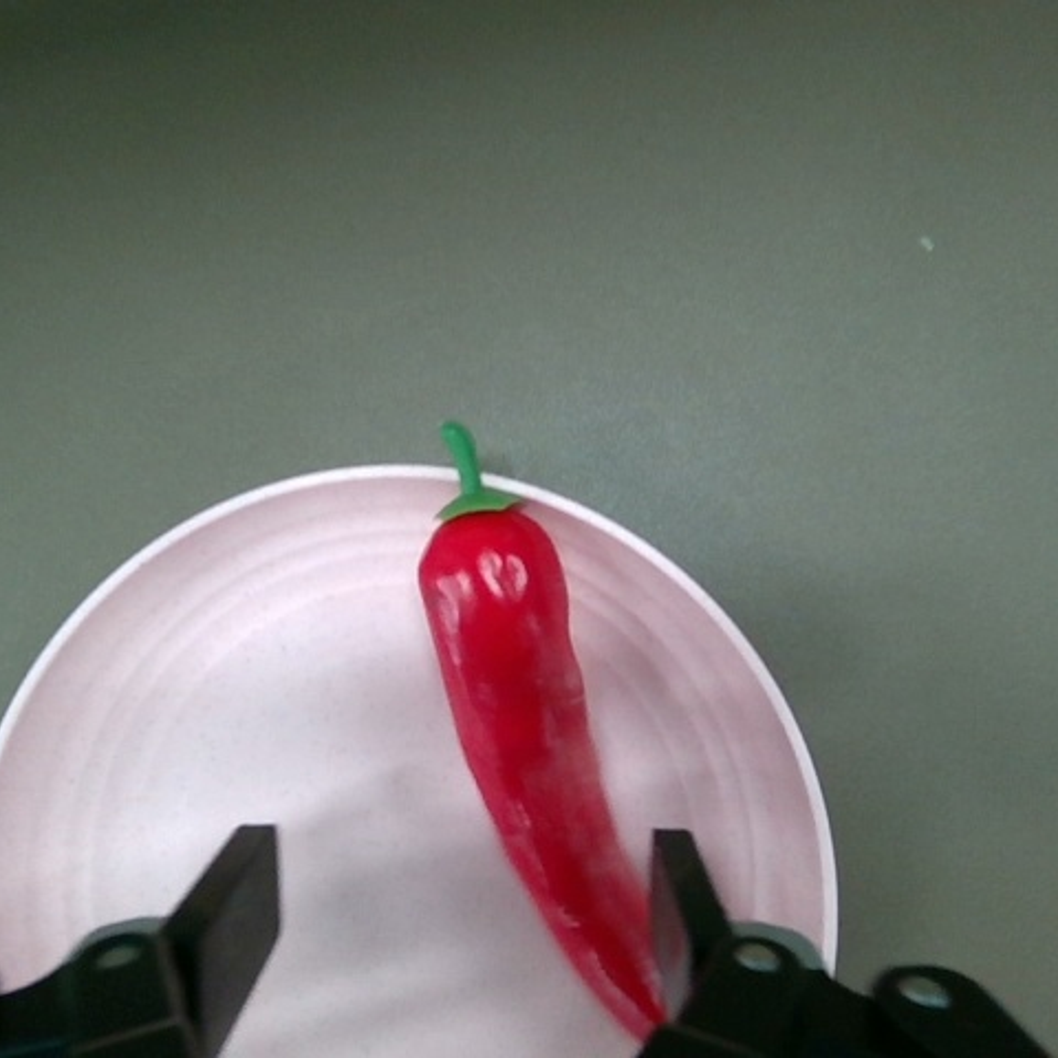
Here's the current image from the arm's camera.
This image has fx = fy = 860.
Input: What's the end-to-end length of the chili? (Unit: m) Roughly is fine.
Output: 0.14 metres
Input: Estimate the chili's real width, not how big it looks in the image. (Unit: m) Roughly is fine.
Output: 0.03 metres
Input: What's the as-the-crow-flies distance from the plate located at (228, 662) to the chili located at (523, 719)? (Unit: m) Roughly is fine.
Output: 0.08 metres
